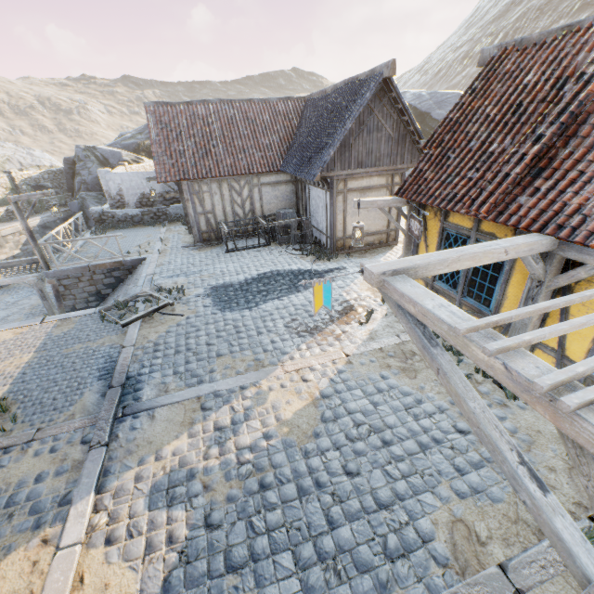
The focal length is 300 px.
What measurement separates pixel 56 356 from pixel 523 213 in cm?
1014

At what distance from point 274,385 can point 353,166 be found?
836 centimetres

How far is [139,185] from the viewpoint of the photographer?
18062 mm

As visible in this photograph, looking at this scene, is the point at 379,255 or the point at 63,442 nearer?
the point at 63,442

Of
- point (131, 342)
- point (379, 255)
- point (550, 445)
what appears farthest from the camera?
point (379, 255)

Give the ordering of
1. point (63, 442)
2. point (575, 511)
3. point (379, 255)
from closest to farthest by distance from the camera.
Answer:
point (575, 511) → point (63, 442) → point (379, 255)

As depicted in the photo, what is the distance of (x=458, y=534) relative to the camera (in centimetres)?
363

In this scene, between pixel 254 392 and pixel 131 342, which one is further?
pixel 131 342

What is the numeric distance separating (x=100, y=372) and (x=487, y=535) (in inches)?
294

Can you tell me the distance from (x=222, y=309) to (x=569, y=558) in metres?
7.97

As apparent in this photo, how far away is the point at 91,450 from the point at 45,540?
1.21 m

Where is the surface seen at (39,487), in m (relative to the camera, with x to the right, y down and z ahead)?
(-3.84, 2.85, 4.43)

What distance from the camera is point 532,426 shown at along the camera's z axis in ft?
15.9

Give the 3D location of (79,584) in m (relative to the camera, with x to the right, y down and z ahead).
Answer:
(-2.51, 3.31, 3.43)

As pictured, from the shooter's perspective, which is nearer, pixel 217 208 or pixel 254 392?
pixel 254 392

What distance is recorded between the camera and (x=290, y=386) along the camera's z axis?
5914mm

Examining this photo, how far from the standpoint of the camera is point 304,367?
20.9 ft

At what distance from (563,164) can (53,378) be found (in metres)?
10.5

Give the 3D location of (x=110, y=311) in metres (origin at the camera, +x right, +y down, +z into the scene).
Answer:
(-5.71, 0.44, 9.11)

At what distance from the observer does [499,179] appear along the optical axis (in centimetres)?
502

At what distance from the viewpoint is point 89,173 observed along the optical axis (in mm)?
24422

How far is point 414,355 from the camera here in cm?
651

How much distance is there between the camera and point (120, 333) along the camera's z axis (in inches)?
315
